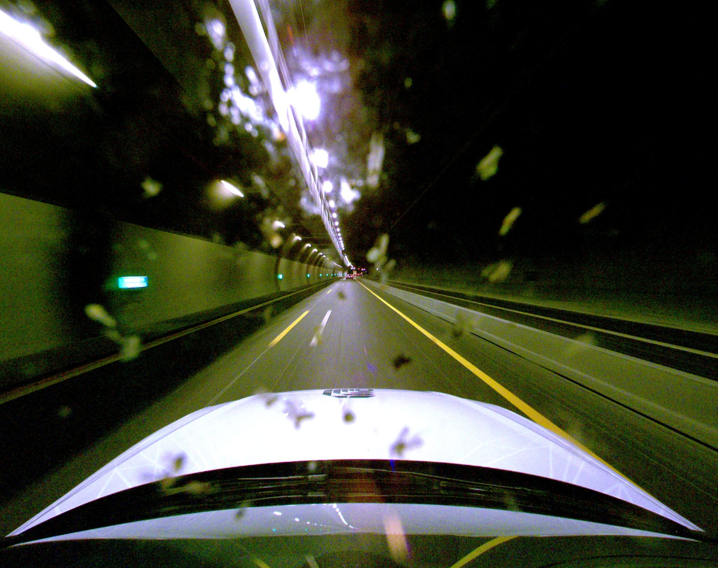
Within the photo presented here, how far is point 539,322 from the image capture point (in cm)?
964

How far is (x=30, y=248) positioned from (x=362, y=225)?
125ft

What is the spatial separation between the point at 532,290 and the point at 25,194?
2026cm

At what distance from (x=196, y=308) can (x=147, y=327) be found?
3425 millimetres

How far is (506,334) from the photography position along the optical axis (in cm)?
627

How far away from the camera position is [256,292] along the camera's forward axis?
20590mm

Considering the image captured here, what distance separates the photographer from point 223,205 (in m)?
12.8

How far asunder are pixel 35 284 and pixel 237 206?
8862 millimetres

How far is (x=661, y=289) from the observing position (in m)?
10.8

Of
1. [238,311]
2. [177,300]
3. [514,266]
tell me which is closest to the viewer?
[177,300]

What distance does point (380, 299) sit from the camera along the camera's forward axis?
18516 millimetres

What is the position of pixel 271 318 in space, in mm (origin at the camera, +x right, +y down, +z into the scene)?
(-3167, 1211, 10967)

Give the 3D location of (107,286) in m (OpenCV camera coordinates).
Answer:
(-6.71, 0.06, 7.91)

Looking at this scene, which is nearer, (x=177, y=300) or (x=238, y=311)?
(x=177, y=300)

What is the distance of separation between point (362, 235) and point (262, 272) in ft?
106

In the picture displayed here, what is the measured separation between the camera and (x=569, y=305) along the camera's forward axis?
13.3 metres

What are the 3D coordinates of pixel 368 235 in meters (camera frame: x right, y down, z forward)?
(1.45, -8.21, 53.23)

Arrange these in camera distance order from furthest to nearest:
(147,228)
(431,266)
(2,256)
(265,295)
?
(431,266)
(265,295)
(147,228)
(2,256)

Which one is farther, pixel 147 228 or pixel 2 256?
pixel 147 228

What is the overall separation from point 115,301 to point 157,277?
2070mm

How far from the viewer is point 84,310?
23.4 feet

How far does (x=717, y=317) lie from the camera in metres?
9.11

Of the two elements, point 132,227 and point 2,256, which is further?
point 132,227
